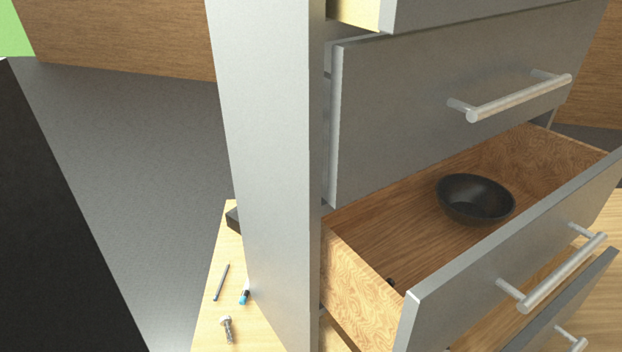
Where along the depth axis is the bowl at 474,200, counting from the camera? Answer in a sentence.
The depth is 20.8 inches.
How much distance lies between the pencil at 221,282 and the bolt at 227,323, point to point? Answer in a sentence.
I'd say 3.3 inches.
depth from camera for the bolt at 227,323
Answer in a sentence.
The camera is 21.1 inches from the bolt at 227,323.
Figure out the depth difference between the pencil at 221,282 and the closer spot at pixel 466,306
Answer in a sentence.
It's 11.3 inches farther away.
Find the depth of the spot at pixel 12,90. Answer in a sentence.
I'd estimate 24.7 inches.
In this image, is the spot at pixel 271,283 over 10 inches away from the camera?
Yep.
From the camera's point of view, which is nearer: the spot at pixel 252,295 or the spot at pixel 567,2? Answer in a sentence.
The nearer one is the spot at pixel 567,2.
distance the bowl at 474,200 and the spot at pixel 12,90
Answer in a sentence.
It comes to 31.6 inches.
